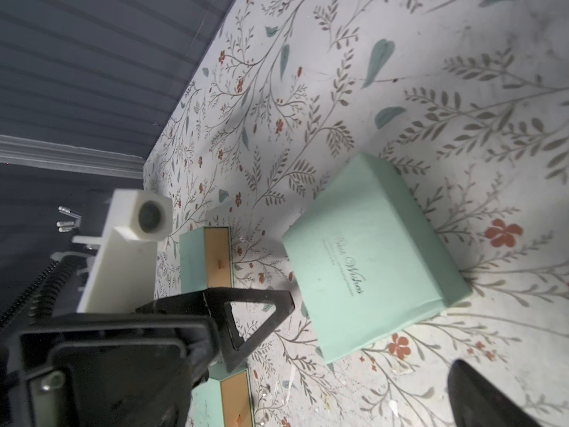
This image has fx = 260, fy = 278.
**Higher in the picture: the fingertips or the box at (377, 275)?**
the box at (377, 275)

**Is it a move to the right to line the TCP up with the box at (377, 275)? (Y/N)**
Y

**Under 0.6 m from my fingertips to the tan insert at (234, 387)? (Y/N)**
Y

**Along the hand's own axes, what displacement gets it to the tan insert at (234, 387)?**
left 10.2 cm; down 19.8 cm; forward 12.5 cm

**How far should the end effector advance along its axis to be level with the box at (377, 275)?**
5.5 cm

